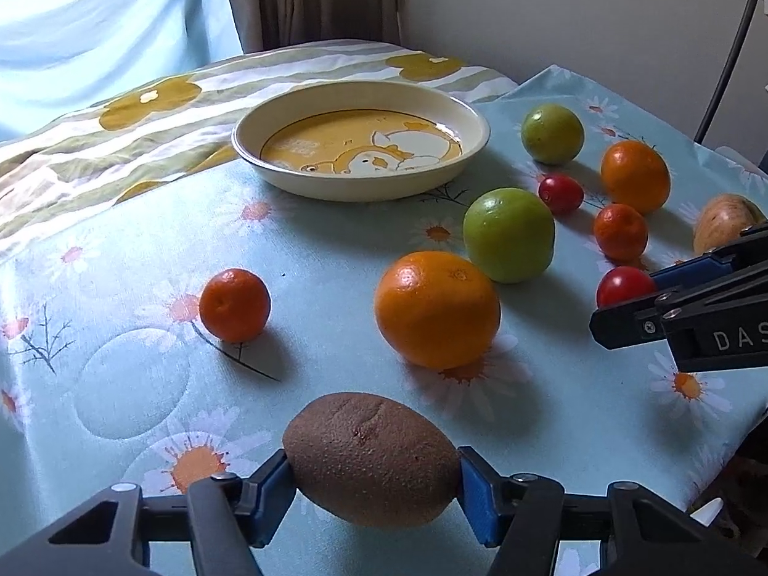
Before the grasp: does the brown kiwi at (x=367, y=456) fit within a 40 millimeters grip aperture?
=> no
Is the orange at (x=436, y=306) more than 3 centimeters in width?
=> yes
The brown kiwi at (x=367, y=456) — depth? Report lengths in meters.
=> Somewhere near 0.128 meters.
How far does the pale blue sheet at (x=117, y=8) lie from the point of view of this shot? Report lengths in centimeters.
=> Approximately 98.2 centimeters.
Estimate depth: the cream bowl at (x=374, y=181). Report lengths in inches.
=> Close to 10.6 inches.
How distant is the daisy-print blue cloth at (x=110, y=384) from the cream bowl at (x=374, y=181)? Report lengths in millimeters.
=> The distance is about 193 millimeters.
